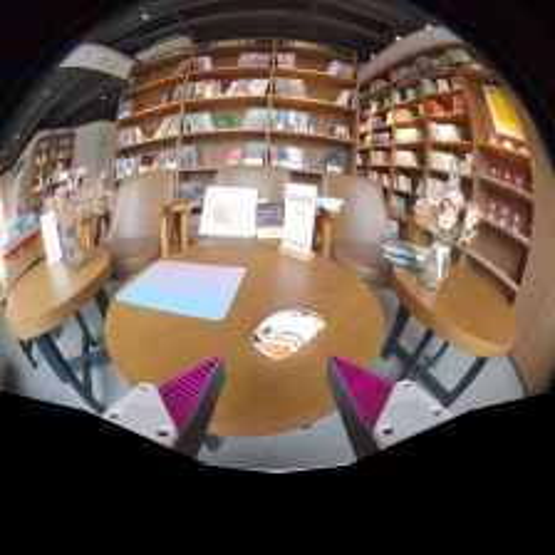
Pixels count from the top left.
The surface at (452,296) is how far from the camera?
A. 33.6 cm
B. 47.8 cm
B.
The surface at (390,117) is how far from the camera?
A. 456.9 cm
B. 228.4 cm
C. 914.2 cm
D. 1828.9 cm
B.
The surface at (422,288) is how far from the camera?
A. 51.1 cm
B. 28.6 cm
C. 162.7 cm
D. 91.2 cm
A.
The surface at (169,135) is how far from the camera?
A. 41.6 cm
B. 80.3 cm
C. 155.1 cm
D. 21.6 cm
C.
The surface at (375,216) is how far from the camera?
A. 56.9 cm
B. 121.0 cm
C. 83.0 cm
B.
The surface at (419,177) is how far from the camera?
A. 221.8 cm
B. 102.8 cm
A.
